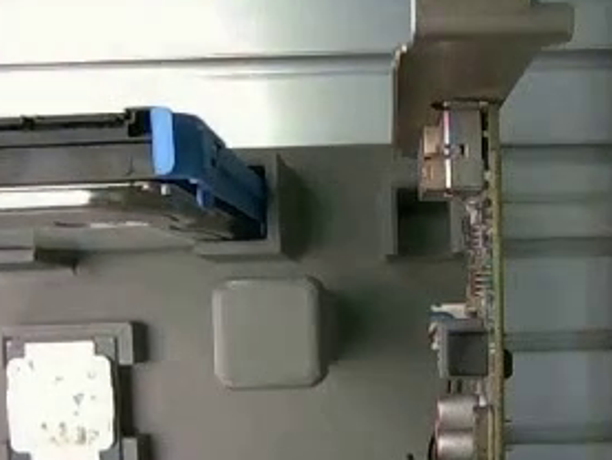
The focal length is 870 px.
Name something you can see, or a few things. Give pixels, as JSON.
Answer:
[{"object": "gpu", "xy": [471, 348]}]

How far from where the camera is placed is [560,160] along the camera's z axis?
0.366 metres

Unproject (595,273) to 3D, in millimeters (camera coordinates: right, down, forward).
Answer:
(123, 18, 359)

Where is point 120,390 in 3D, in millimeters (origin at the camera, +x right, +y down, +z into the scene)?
(-76, 67, 364)

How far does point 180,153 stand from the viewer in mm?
218

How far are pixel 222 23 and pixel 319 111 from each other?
56 millimetres

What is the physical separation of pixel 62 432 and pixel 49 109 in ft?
0.456

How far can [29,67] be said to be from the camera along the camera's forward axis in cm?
40.0

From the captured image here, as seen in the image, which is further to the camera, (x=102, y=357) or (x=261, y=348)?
(x=102, y=357)

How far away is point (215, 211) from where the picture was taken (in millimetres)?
276

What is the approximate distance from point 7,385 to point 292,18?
0.193 metres

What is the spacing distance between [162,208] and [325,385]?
0.146 meters

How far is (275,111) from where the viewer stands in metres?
0.383

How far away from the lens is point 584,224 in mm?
361

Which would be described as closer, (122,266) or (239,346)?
(239,346)

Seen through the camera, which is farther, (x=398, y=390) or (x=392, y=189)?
(x=398, y=390)

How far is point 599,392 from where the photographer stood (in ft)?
1.160

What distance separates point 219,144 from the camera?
0.263m
